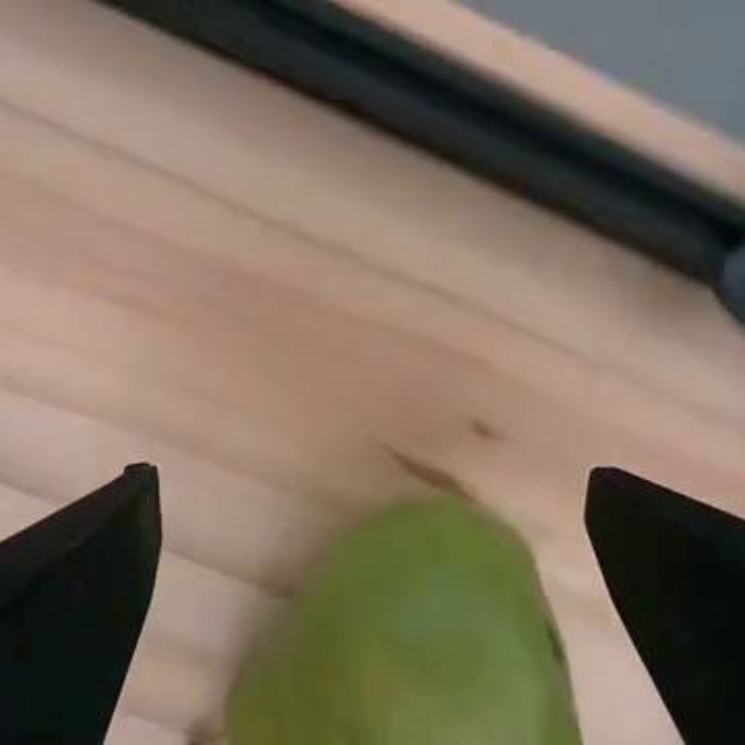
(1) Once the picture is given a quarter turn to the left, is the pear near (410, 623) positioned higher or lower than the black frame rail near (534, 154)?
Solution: Lower.
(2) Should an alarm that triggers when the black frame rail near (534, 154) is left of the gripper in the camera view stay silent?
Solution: Yes.
